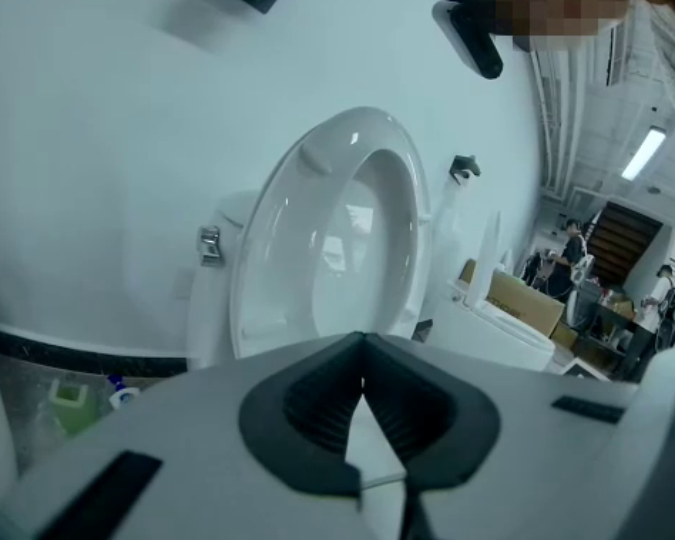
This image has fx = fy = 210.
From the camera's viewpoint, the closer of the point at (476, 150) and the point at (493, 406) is the point at (493, 406).
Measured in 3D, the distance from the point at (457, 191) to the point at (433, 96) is 22.1 inches.
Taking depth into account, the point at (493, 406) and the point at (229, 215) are 11.6 inches apart.
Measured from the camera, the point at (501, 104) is 36.0 inches away.
